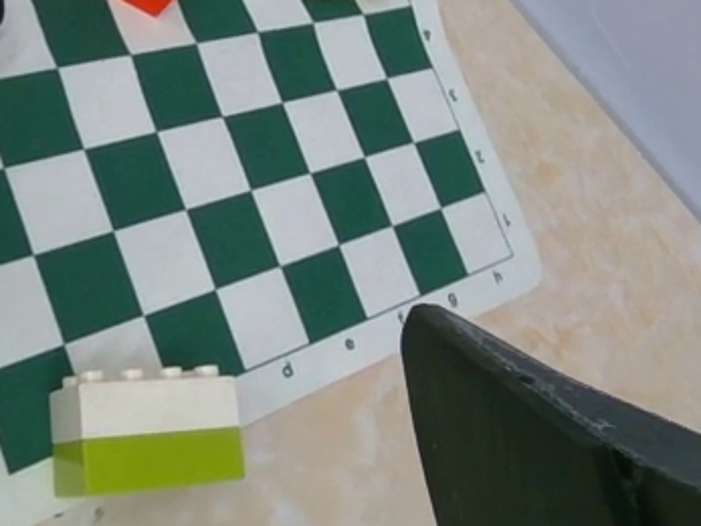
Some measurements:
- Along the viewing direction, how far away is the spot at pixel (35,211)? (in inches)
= 13.1
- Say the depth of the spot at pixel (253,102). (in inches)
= 16.4
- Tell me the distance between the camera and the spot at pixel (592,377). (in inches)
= 20.5
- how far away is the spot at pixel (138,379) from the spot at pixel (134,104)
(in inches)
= 5.0
